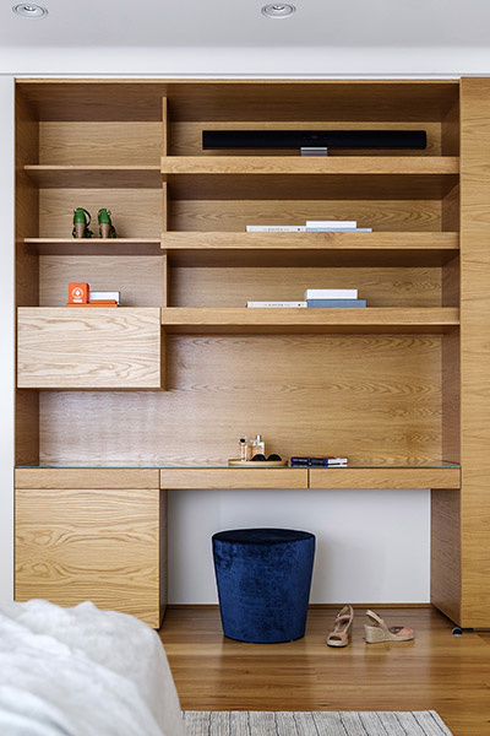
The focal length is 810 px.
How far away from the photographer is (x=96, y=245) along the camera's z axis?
3.68m

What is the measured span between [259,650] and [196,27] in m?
2.53

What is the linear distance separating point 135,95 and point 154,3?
1.85 feet

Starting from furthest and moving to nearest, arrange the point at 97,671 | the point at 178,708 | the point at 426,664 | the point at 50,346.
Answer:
the point at 50,346 → the point at 426,664 → the point at 178,708 → the point at 97,671

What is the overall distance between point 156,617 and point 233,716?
1.02m

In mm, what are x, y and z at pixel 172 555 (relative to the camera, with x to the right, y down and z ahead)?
(-352, 902, 3906)

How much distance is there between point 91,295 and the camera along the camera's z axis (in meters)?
3.68

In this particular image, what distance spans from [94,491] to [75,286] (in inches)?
35.9

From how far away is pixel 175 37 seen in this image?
11.3ft

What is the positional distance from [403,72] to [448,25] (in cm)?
30

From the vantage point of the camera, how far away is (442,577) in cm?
372

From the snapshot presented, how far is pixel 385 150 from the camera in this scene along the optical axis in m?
3.90

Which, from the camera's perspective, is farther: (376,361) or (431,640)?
(376,361)

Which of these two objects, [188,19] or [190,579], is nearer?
[188,19]

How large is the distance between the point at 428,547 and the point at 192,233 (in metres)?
1.88

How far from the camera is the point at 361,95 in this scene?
3.64 m

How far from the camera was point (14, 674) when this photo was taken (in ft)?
4.33

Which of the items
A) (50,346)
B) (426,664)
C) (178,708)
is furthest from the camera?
(50,346)

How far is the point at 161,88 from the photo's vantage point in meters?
3.56

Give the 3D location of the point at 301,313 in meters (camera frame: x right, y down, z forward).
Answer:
(0.25, -0.24, 3.55)

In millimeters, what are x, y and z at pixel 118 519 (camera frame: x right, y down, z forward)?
(-535, 639, 3414)

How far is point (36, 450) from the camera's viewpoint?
3.82 m

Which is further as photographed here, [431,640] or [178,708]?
[431,640]
